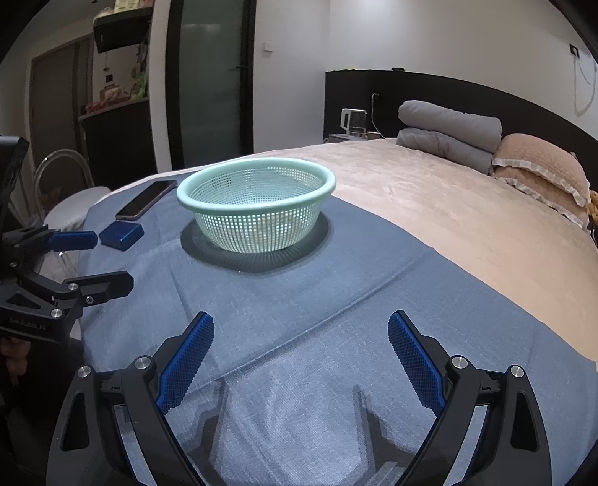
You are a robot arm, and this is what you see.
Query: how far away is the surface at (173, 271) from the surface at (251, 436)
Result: 19.8 cm
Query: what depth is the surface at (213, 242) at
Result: 27.9 cm
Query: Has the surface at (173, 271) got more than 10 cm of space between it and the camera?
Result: yes
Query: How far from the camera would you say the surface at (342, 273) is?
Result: 24.9 cm
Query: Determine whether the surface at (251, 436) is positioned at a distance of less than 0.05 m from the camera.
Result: no
